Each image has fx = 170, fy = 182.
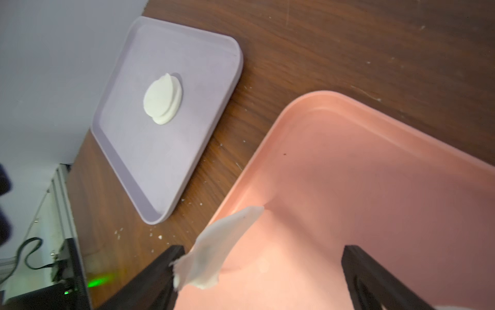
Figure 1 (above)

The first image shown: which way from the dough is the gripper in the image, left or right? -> right
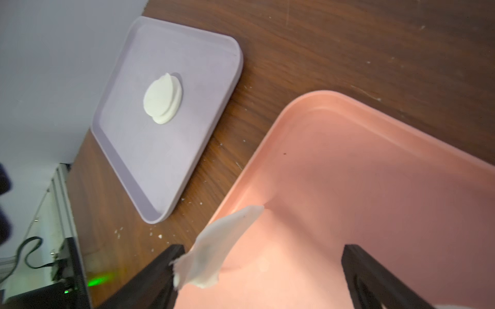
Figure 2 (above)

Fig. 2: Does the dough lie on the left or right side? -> left
